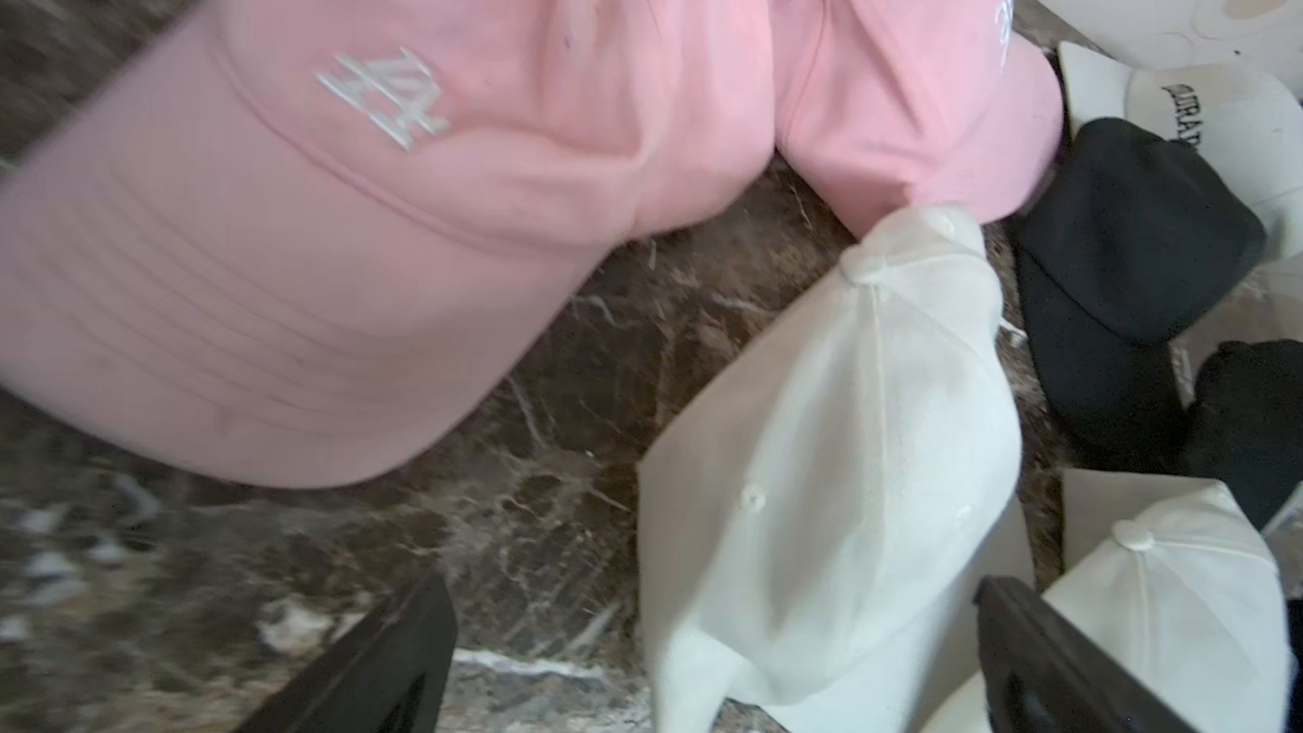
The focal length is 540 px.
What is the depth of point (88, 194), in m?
0.130
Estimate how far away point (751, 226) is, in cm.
27.0
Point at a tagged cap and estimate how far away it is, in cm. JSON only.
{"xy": [461, 86], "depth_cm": 17.2}
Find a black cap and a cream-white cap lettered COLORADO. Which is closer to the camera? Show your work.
Black cap: at (1138, 238), depth ≈ 33.5 cm
Cream-white cap lettered COLORADO: at (1224, 110), depth ≈ 42.3 cm
Comparison: 33.5 < 42.3
Closer to the camera: black cap
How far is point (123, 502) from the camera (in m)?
0.146
